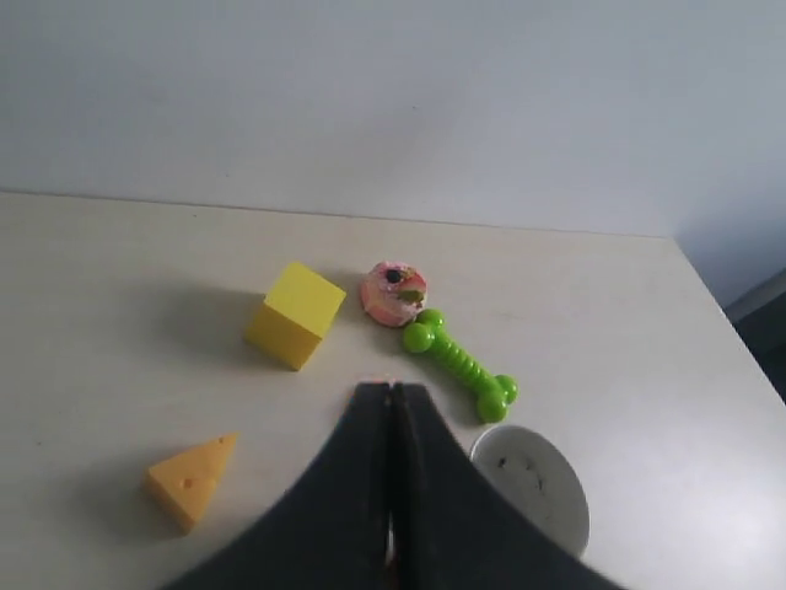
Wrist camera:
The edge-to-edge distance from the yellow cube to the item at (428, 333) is 3.5 inches.
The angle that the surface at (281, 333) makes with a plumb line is 1 degree.
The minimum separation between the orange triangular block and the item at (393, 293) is 8.2 inches.
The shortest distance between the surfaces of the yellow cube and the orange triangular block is 3.9 inches.
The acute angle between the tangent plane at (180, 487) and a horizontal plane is 4 degrees.
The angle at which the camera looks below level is 45 degrees.
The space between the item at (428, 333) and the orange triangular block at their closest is 8.4 inches.
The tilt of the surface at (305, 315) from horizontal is 1 degree.
